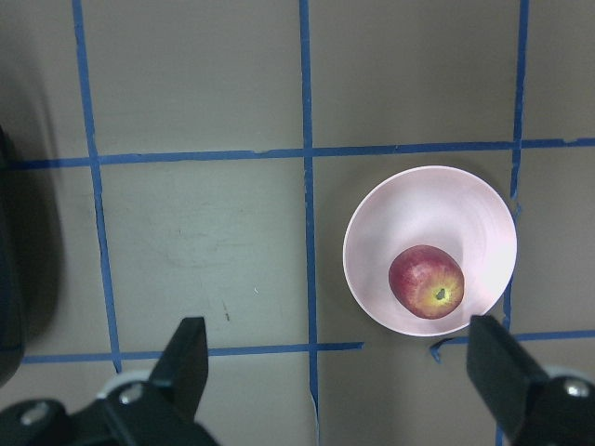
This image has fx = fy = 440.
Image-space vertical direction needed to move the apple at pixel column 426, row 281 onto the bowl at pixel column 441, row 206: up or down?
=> up
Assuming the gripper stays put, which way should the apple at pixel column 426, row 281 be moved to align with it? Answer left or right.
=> left
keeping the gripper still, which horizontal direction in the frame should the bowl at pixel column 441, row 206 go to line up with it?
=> left
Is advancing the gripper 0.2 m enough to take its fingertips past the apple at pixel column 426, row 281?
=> No.
